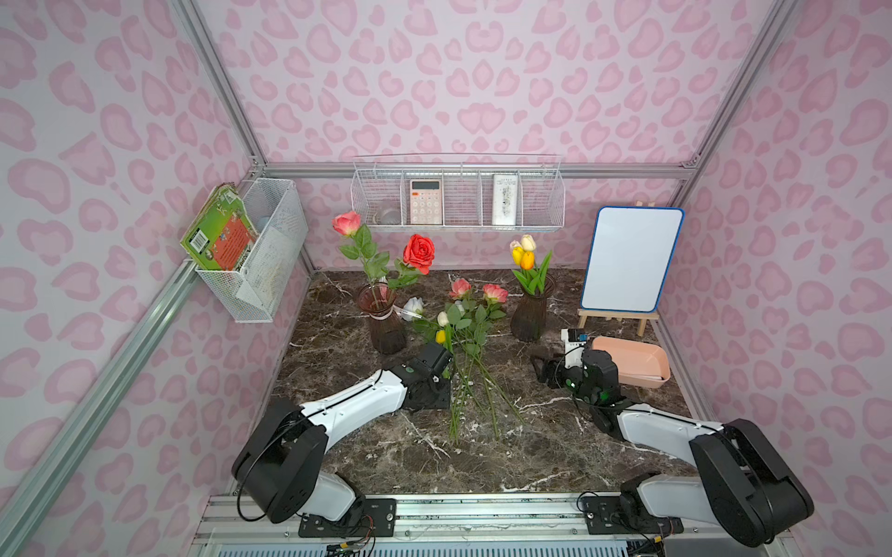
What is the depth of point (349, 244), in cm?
85.8
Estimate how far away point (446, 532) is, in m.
0.734
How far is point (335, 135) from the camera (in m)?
0.919
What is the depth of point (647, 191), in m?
1.049
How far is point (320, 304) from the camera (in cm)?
114.3
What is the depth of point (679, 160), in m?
0.971
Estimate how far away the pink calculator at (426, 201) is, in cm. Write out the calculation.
Real span ≈ 13.0 cm
Edge pixels: (426, 178), (426, 224)
Span in the image = 224 - 178 = 46 px
Focal length ≈ 350 px
Distance from the camera = focal length · real span / span in the image = 350 · 13.0 / 46 = 98.9 cm
